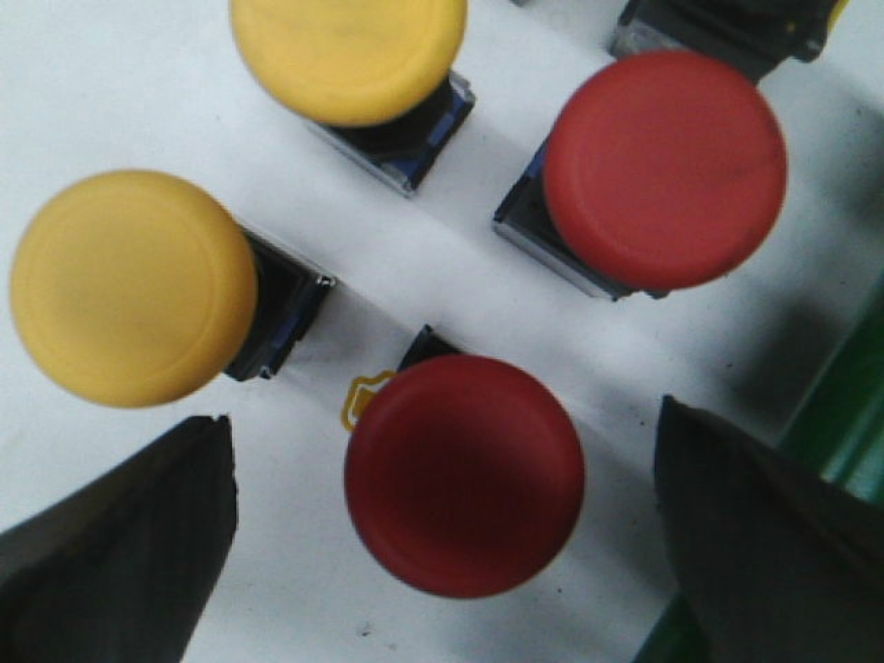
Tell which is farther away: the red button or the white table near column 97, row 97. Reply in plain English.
The white table, I'd say.
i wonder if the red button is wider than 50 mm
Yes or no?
No.
